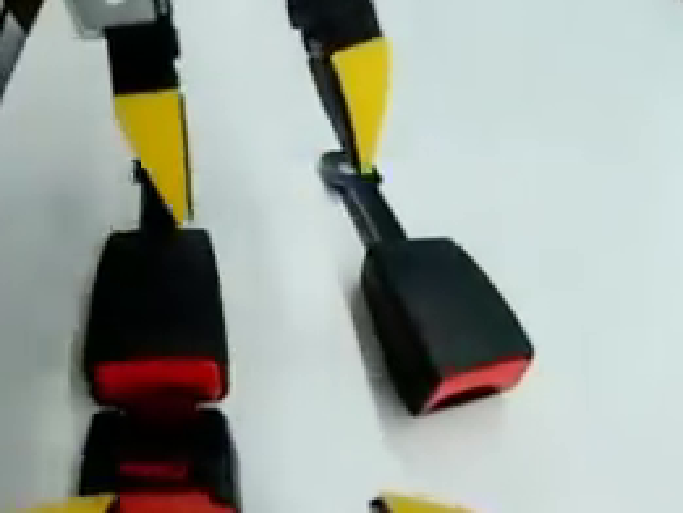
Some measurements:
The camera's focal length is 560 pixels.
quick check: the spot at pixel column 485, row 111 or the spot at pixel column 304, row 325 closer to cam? The spot at pixel column 304, row 325 is nearer the lens.
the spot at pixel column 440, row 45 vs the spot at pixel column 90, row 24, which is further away Farther: the spot at pixel column 440, row 45
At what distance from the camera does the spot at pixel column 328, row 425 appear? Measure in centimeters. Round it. It's roughly 20 cm from the lens.
